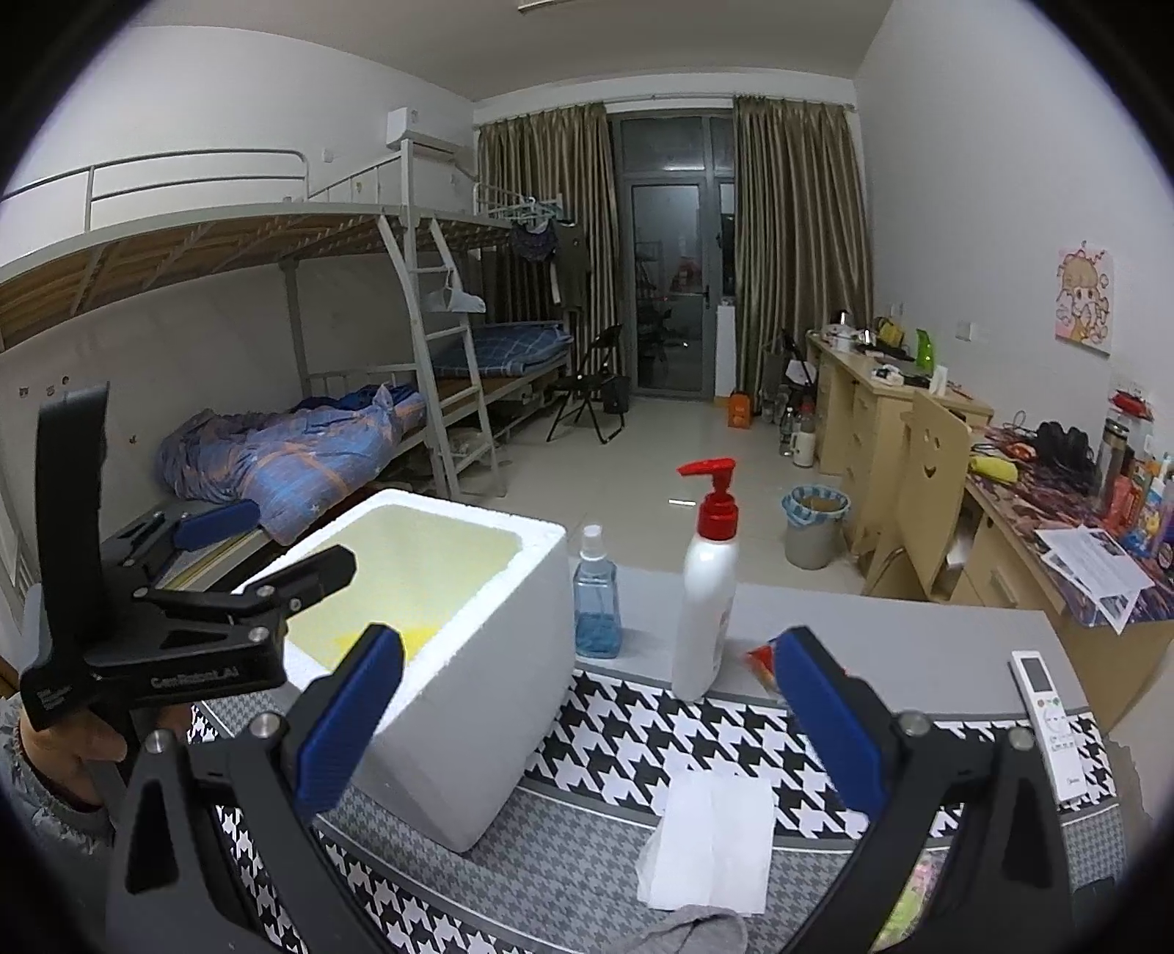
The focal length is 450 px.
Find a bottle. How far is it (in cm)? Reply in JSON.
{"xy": [711, 558], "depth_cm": 28.9}
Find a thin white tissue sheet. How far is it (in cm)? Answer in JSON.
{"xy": [706, 853], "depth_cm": 21.2}
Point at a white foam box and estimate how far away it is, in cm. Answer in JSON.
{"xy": [483, 720], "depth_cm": 22.1}
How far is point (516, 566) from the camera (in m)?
0.252
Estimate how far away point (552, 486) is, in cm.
244.5
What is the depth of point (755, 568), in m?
1.708
